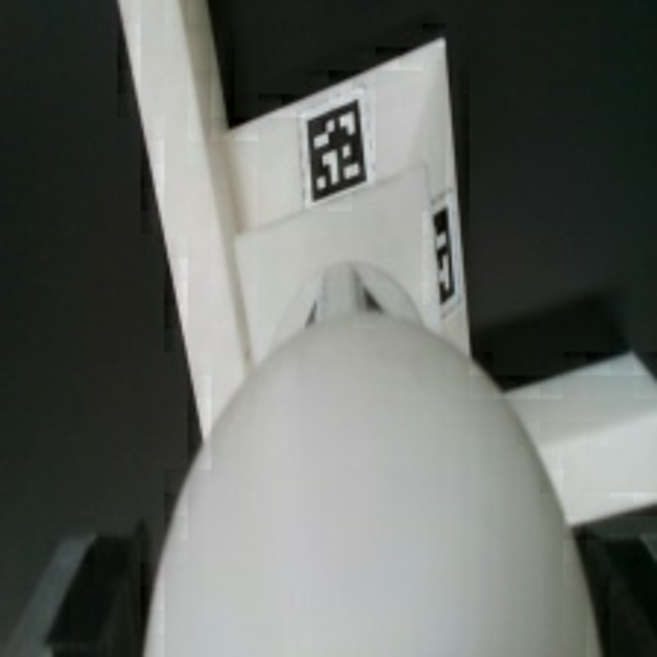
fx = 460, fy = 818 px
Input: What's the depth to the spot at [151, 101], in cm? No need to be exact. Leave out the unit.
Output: 16
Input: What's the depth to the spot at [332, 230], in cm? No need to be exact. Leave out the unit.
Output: 13
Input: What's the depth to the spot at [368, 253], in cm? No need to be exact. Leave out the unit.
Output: 13
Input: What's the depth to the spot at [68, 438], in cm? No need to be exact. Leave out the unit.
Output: 22
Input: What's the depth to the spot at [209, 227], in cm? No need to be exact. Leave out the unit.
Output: 17
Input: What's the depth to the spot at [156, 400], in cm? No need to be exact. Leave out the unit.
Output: 21
